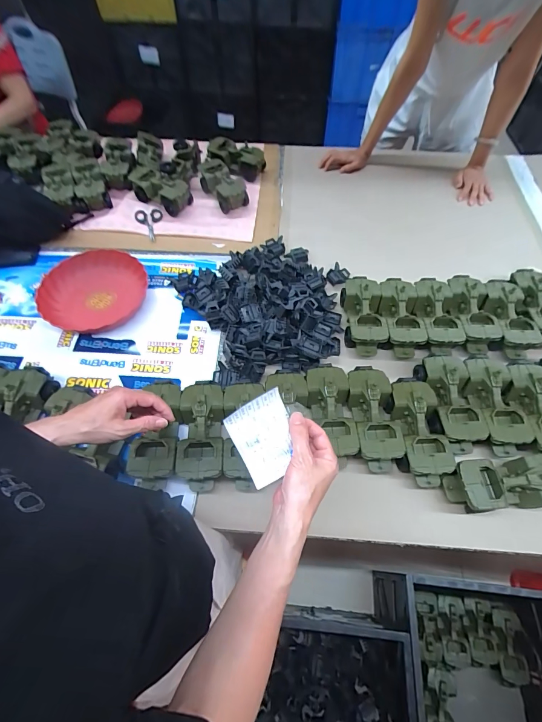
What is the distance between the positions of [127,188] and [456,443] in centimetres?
106.0

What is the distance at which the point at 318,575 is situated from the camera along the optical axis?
1.139 m

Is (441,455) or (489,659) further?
(489,659)

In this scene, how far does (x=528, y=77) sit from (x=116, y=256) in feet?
3.817

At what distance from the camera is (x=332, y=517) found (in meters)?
0.582

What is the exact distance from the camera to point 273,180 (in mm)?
1038

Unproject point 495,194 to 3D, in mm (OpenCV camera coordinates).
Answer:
(684, -509, 1033)

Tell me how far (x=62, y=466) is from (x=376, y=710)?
3.294 ft

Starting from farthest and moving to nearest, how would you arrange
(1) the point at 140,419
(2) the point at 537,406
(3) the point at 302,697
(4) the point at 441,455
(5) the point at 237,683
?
(3) the point at 302,697 → (2) the point at 537,406 → (4) the point at 441,455 → (1) the point at 140,419 → (5) the point at 237,683

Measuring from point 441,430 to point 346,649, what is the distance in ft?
2.211

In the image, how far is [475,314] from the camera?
72.0cm

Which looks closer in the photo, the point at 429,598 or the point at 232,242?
the point at 232,242

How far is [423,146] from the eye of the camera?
122.1cm

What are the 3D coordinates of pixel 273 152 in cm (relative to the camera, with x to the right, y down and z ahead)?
(0.7, -67.5, 109.2)

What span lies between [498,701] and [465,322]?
43.51 inches

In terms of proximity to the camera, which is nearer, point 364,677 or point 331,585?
point 364,677

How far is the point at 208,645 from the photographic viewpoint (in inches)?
12.24

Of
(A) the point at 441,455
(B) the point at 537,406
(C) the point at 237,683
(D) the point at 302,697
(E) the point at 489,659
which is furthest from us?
(E) the point at 489,659

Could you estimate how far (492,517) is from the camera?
58.9 cm

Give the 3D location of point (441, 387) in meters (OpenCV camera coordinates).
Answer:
(0.332, 0.051, 0.659)

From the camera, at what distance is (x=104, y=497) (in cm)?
28.3

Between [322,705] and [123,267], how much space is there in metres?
1.162

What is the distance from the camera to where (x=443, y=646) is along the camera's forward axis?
966 millimetres
